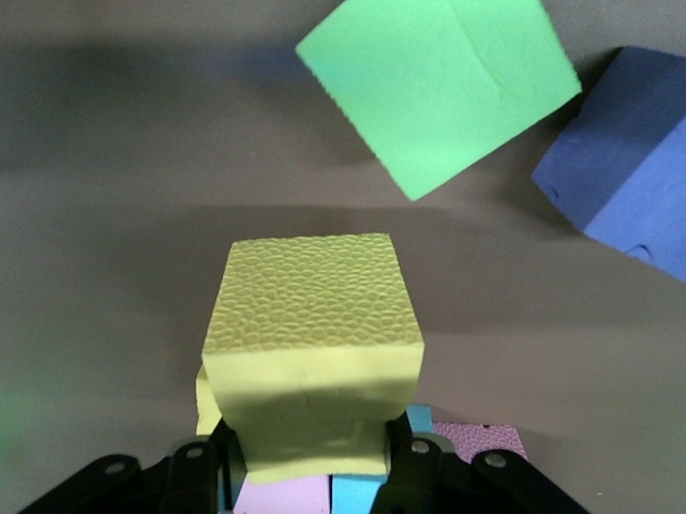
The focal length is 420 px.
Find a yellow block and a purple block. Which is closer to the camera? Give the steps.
Yellow block: at (311, 343), depth ≈ 10.9 cm
Purple block: at (488, 437), depth ≈ 27.7 cm
Compare the depths: 10.9 < 27.7
Answer: yellow block
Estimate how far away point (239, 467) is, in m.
0.132
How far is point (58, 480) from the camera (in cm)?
36.6
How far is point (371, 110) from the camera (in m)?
0.121
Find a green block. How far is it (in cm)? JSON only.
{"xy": [440, 86], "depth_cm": 11.5}
